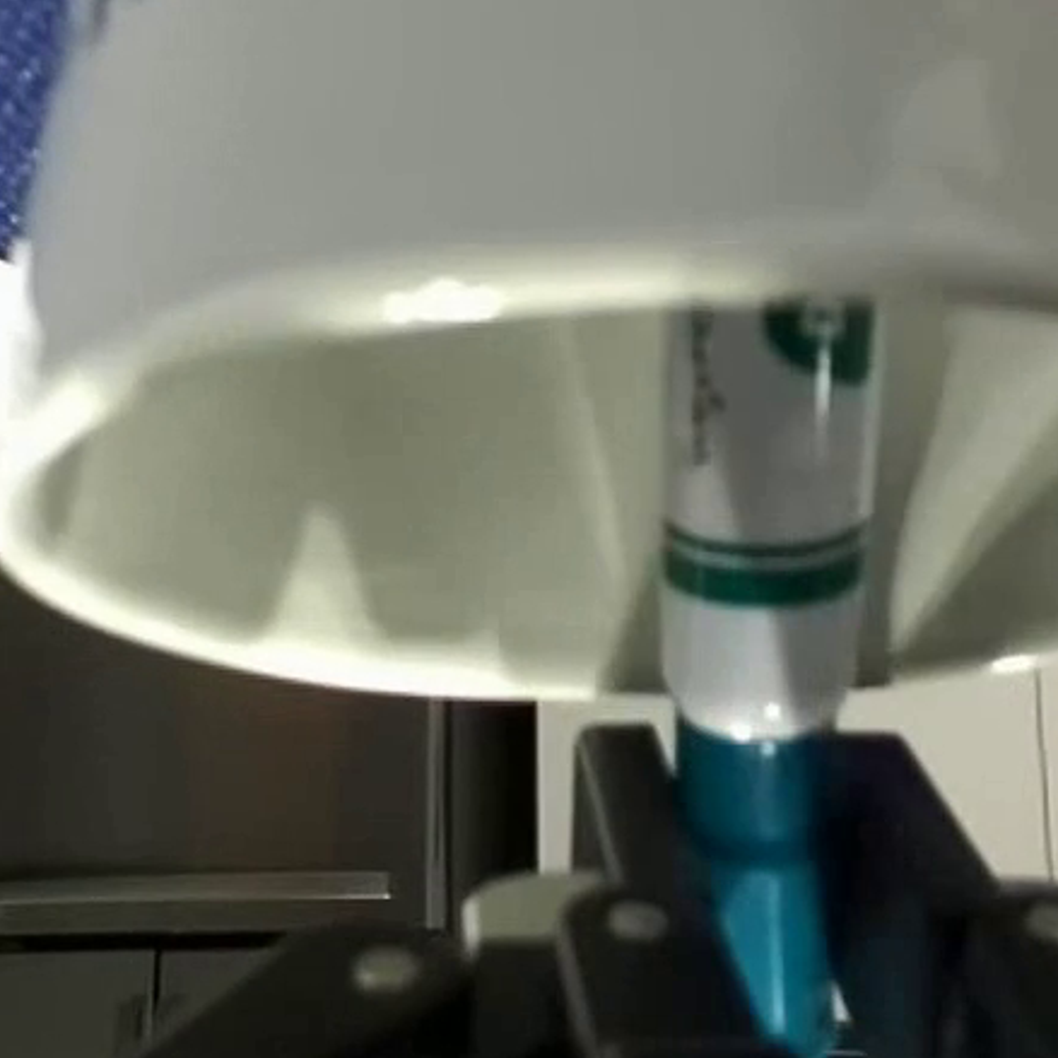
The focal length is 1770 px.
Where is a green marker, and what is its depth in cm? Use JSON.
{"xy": [762, 683], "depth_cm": 14.2}
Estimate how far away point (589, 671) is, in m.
0.170
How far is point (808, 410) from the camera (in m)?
0.131
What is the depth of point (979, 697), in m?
2.824
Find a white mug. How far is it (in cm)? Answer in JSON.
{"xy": [548, 71], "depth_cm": 8.4}
